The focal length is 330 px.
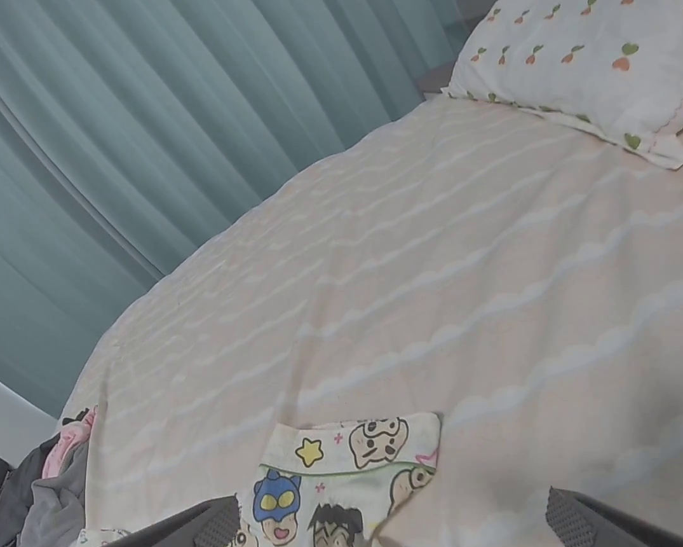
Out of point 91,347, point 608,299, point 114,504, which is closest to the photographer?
point 608,299

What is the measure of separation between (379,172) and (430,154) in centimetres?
10.7

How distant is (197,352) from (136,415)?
17.3 centimetres

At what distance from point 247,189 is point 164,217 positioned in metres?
0.374

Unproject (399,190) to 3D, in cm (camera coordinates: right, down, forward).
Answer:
(8.9, -13.2, 51.7)

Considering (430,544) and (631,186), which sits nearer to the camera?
(430,544)

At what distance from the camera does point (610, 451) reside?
123 millimetres

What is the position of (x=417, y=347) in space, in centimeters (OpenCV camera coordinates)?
(6.3, 6.1, 26.3)

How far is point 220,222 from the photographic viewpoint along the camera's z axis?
4.558 feet

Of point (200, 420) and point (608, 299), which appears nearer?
point (608, 299)

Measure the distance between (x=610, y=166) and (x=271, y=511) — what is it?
465mm

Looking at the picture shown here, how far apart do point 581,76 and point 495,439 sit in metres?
0.473

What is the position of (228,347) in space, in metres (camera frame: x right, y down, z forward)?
(-0.164, 0.102, 0.459)

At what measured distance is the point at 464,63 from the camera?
2.287 ft

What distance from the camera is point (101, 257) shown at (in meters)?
1.369

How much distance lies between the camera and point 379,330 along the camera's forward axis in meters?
0.305

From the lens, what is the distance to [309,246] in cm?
55.1

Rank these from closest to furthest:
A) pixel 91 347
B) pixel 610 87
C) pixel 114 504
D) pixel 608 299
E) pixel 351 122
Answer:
pixel 608 299
pixel 610 87
pixel 114 504
pixel 351 122
pixel 91 347

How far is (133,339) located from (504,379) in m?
0.988

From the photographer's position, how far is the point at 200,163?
1.261m

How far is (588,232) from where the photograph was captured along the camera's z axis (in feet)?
0.789

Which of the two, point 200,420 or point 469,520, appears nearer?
point 469,520

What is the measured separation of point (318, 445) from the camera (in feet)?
0.766
